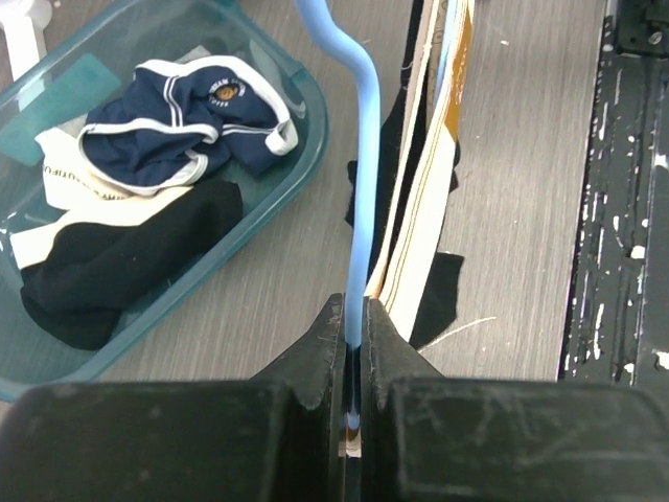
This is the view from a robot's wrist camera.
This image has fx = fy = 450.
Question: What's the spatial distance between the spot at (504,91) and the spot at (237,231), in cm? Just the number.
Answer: 30.4

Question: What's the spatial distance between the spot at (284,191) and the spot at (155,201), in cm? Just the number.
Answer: 12.5

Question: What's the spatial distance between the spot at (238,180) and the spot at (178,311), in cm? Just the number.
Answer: 14.0

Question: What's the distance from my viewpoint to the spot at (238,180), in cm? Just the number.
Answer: 45.5

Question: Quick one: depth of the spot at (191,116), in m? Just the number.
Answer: 0.432

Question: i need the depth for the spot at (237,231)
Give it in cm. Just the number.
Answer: 36.3

